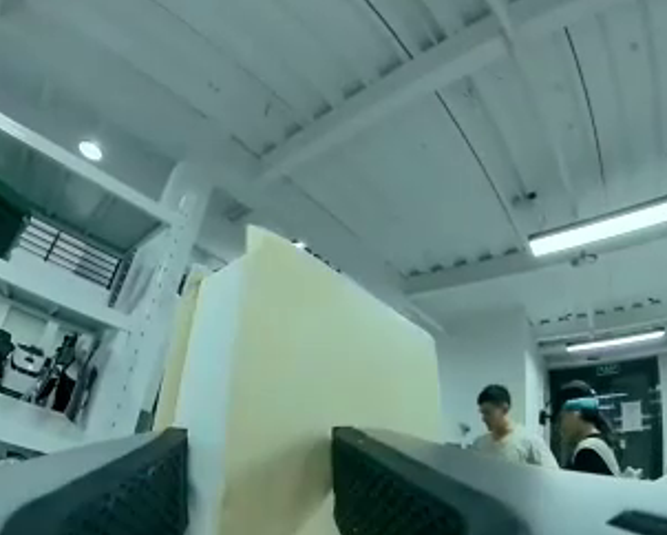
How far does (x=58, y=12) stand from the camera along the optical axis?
1.160 metres

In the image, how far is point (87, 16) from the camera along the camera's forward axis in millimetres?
1224

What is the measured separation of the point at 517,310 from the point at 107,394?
4225 mm

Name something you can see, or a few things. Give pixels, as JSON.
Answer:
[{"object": "book", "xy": [316, 416]}]

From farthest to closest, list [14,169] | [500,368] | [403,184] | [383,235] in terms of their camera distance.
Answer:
[500,368], [383,235], [403,184], [14,169]

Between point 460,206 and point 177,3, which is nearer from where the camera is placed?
point 177,3

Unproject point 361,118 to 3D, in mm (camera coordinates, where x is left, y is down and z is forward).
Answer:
(-158, -758, 1641)

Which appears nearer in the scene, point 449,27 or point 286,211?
point 449,27

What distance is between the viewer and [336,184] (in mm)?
2397

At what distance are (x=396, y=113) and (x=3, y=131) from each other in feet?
6.021

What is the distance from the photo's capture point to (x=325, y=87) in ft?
5.576

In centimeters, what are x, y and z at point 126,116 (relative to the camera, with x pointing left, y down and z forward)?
(117.9, -91.3, 161.1)

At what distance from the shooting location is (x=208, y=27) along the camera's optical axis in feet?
4.528

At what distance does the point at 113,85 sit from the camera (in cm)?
151.5

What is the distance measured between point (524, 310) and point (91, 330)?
432.5cm

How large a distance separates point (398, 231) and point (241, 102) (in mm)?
1624

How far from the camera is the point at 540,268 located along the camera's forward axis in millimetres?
2728

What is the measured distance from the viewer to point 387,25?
1368 millimetres
